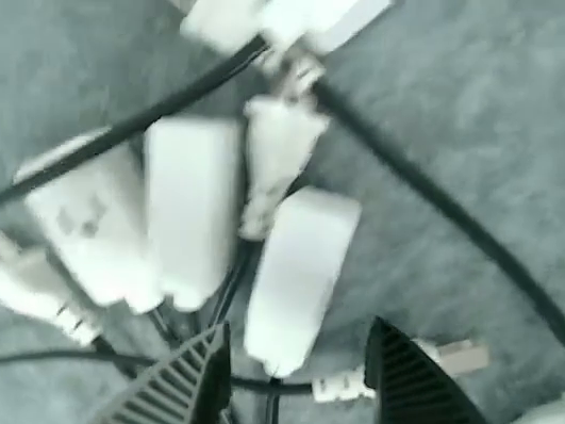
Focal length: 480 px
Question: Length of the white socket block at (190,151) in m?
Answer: 0.059

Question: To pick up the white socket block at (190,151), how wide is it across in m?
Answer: 0.028

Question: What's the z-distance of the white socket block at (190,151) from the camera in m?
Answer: 0.130

